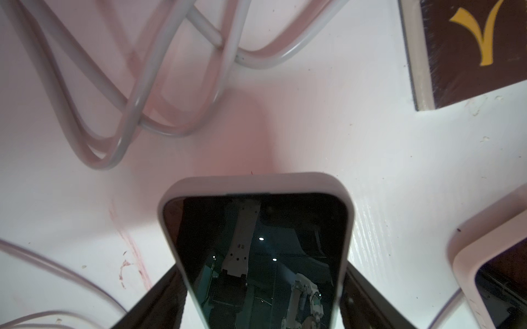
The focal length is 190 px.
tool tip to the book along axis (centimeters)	5
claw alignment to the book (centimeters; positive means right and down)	(11, -10)
